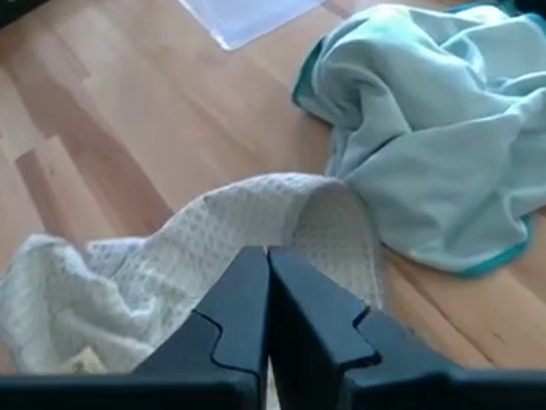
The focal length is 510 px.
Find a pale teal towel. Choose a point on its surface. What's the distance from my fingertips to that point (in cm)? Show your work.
Where the fingertips would meet: pixel (273, 268), depth ≈ 10.9 cm
Pale teal towel: pixel (482, 130), depth ≈ 28.4 cm
Forward = object depth - fingertip depth = 28.4 - 10.9 = 17.5 cm
Right of the fingertips ≈ 13.4 cm
Down from the fingertips ≈ -4.8 cm
Total distance = sqrt(forward^2 + right^2 + down^2) = sqrt(17.5^2 + 13.4^2 + (-4.8)^2) = 22.6 cm
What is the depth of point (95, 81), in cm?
49.2
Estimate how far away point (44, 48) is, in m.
0.550
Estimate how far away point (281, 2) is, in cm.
46.1
